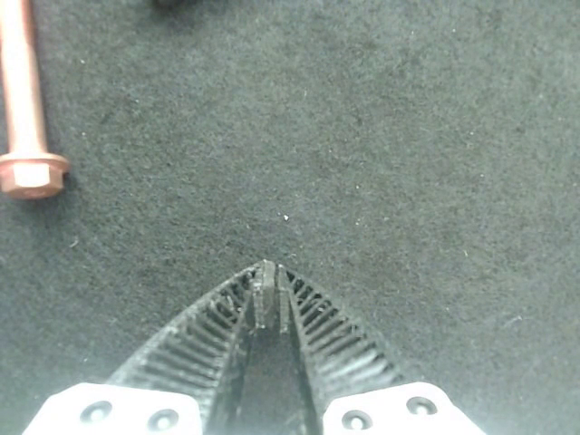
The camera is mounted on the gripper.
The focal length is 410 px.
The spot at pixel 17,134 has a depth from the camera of 13.9cm.
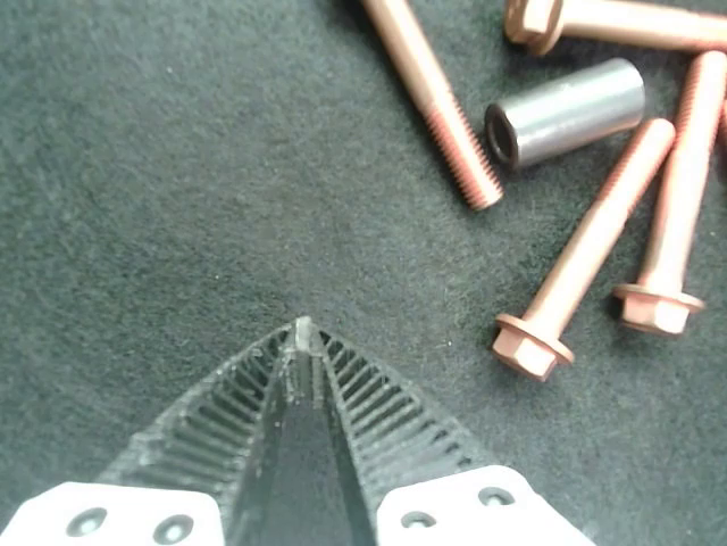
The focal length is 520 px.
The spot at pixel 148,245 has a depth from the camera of 14.1cm.
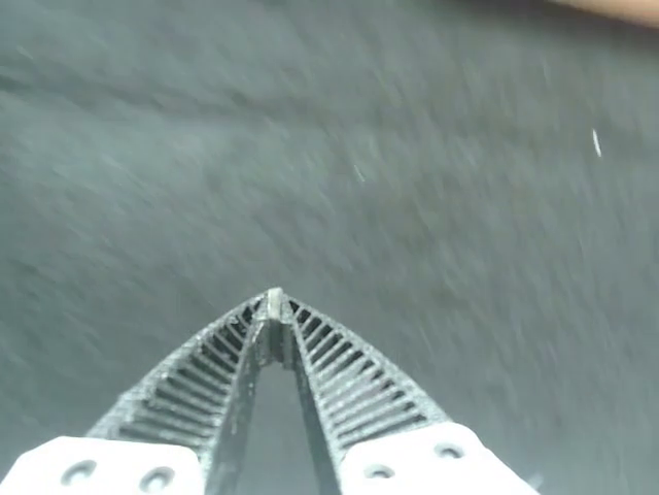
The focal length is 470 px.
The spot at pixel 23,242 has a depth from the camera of 14.9cm.
